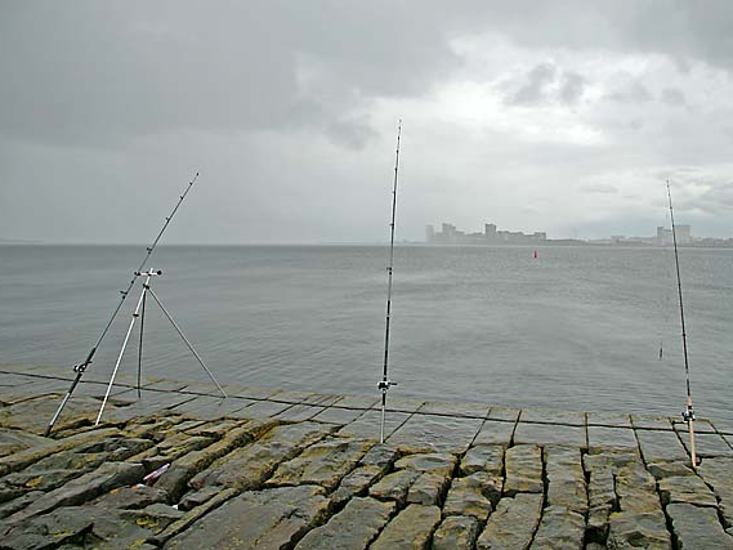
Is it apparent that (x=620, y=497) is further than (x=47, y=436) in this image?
No

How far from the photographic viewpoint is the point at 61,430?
610 cm

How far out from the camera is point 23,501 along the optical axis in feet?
14.2

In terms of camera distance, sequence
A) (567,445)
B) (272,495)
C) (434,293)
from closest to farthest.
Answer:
(272,495), (567,445), (434,293)

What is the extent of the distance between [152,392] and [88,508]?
12.1ft

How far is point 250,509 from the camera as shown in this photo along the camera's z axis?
13.9 ft

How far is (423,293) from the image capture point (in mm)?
32567

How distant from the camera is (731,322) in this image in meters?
20.8

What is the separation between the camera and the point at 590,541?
12.8 feet

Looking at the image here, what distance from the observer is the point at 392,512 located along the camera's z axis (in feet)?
13.9

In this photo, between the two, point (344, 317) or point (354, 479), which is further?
point (344, 317)

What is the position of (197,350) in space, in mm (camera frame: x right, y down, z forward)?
(-4418, 1999, 14826)

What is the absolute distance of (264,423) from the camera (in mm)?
6276

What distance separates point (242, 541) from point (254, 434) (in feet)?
7.09

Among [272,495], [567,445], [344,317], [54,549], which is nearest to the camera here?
[54,549]

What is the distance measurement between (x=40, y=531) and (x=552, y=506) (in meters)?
3.68

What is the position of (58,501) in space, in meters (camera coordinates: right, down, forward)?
(-2.33, 1.72, 4.31)

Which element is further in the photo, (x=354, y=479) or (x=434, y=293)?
(x=434, y=293)

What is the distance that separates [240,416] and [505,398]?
556 centimetres

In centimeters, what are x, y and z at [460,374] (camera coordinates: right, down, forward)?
(208, 219, 1228)

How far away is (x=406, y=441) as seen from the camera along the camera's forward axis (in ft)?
19.1

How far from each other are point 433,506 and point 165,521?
2004mm

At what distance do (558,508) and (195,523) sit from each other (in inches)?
106
